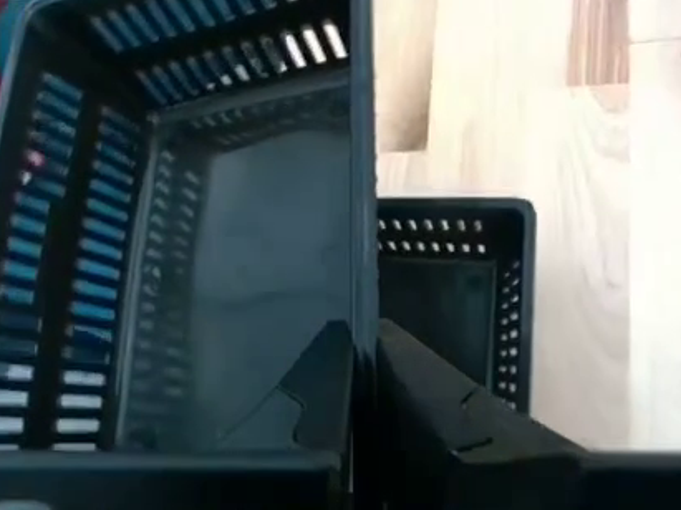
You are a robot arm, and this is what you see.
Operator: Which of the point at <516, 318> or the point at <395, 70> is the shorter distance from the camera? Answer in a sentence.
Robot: The point at <516, 318> is nearer the lens.
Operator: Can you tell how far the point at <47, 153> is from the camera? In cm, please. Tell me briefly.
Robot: Around 16 centimetres.
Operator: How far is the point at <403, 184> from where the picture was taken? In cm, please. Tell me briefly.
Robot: 28 centimetres from the camera.
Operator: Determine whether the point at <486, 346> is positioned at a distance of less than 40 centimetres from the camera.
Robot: yes
